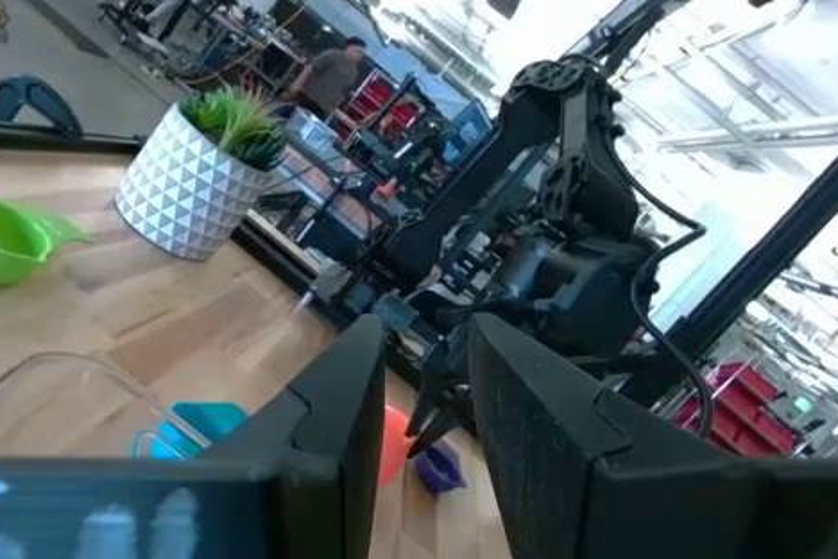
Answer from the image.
(1) Would you mind estimating how wide the white pot seen at (190, 190) is? I need it in mm.
Solution: 127
(2) How much distance separates the camera from the green cup seen at (4, 255)? I need it in mm.
Solution: 375
(3) Report the depth value at the white pot seen at (190, 190). I need it in mm.
Solution: 598
